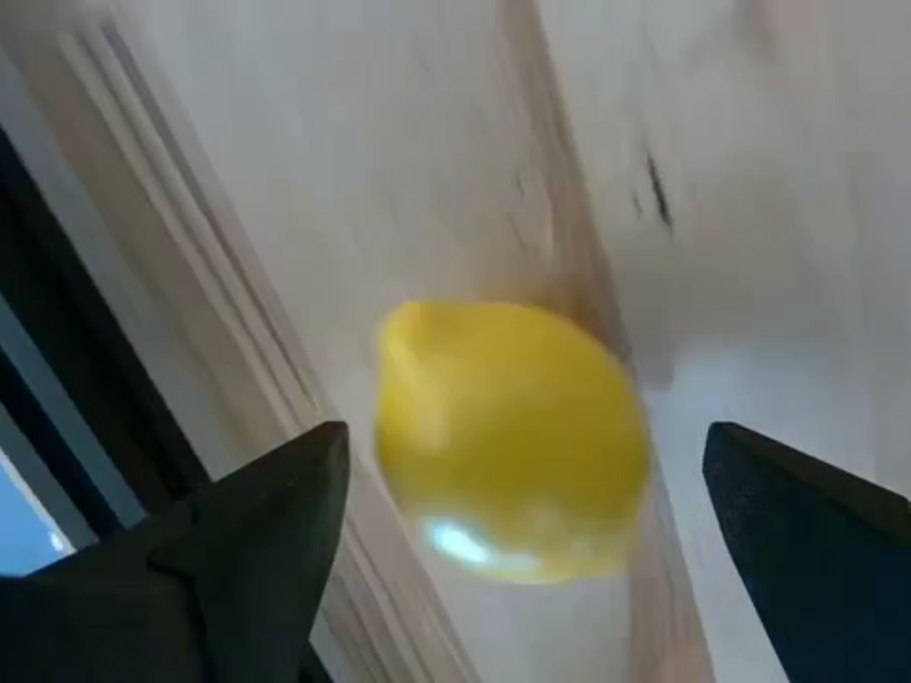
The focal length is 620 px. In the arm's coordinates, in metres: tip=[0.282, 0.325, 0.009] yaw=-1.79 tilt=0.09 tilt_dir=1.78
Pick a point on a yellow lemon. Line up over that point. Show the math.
Yellow lemon: at (509, 437)
Going straight down, the gripper lands at: (542, 454)
Error right in the picture ~ -0.006 m
Error up in the picture ~ 0.009 m
Picture right, in the arm's axes = (cos(yaw), sin(yaw)) = (cos(-1.79), sin(-1.79)) = (-0.217, -0.976)
Picture up, in the arm's axes = (-sin(yaw), cos(yaw)) = (0.976, -0.217)
Move = error right * picture right + error up * picture up = -0.006 * (-0.217, -0.976) + 0.009 * (0.976, -0.217) = (0.010, 0.004) m
Target = tip + move = (0.282, 0.325) + (0.010, 0.004) = (0.292, 0.329) m
Distance to move = sqrt(0.010**2 + 0.004**2) = 0.011 m
Lined up already (within 0.02 m)? 0.011 < 0.02, so yes
